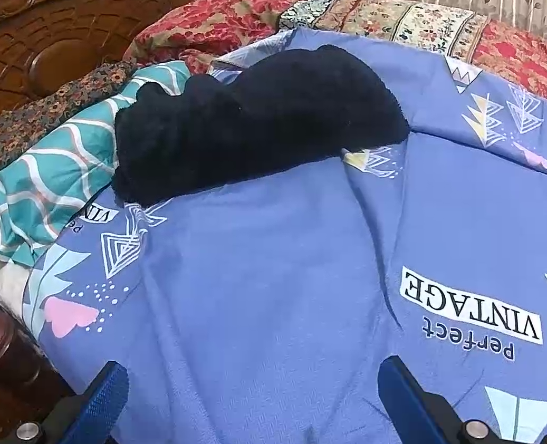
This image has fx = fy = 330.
closer to viewer pixel (399, 205) vs pixel (99, 337): pixel (99, 337)
pixel (501, 177) / pixel (80, 245) distance (inches): 25.3
pixel (501, 177) depth (inches): 16.7
distance camera to pixel (189, 276) (inches): 12.8
est. distance pixel (99, 337) to pixel (399, 205) (inches): 14.5
distance from camera to pixel (80, 245) (inches): 15.8
measured depth of pixel (360, 407) (inches): 8.0
pixel (403, 230) depth (from camera) (inches): 13.5
